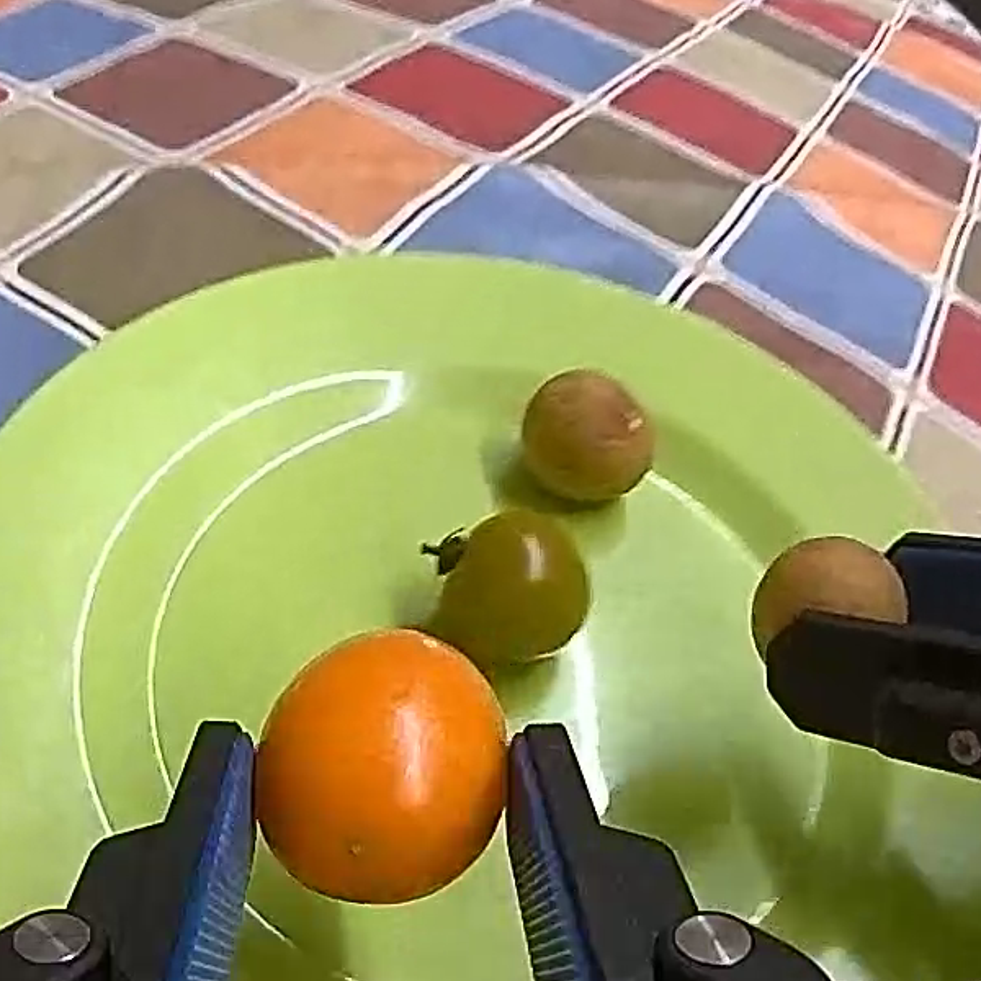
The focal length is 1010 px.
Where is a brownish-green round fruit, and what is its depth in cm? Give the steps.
Pixel: (589, 437)
Edges: (535, 391), (632, 488)
Size in pixels = √((632 − 535)² + (488 − 391)²) = 137 px
True size ≈ 2.9 cm
Depth = focal length × true size ÷ size in pixels = 1010 × 2.9 ÷ 137 = 21.4 cm
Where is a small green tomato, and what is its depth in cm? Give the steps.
Pixel: (515, 584)
Edges: (457, 551), (575, 634)
Size in pixels = √((575 − 457)² + (634 − 551)²) = 144 px
True size ≈ 2.7 cm
Depth = focal length × true size ÷ size in pixels = 1010 × 2.7 ÷ 144 = 18.9 cm
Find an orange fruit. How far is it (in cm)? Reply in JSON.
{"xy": [385, 769], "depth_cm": 11.5}
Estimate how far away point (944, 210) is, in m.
0.361
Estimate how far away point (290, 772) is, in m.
0.118
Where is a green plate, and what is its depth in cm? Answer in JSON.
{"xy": [66, 630], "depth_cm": 17.4}
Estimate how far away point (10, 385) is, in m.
0.233
